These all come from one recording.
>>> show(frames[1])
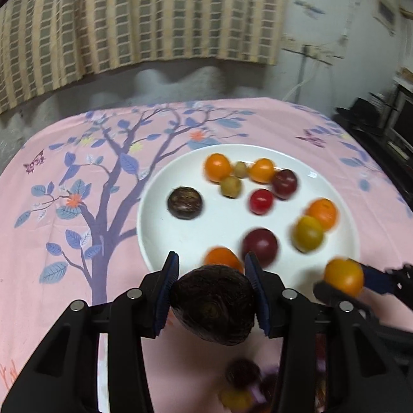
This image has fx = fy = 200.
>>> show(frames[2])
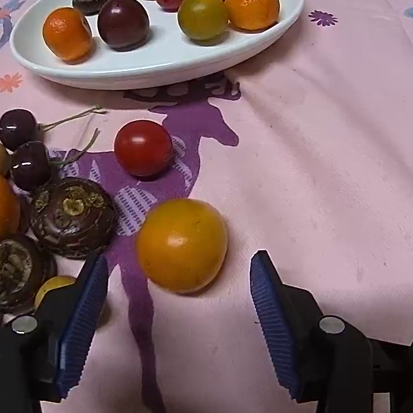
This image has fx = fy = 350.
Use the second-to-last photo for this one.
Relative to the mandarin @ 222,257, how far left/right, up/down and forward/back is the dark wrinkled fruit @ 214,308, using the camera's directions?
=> left: 8 mm, down: 7 mm, back: 69 mm
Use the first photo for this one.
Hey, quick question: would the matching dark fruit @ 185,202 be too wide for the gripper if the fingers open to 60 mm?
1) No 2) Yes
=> 1)
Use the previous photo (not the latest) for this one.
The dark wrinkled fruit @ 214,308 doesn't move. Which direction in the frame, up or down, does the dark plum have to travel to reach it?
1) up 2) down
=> 2)
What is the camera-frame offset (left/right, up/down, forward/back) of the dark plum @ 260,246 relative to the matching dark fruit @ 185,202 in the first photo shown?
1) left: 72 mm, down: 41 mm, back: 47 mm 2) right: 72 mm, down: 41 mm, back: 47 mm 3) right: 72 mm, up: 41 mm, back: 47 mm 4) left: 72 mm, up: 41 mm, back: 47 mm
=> 2)
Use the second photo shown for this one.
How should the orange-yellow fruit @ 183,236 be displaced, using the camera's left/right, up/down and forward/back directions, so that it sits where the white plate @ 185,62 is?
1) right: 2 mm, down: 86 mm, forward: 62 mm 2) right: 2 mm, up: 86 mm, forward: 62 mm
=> 2)
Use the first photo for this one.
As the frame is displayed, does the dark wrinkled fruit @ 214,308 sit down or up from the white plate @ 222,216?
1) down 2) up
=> 1)
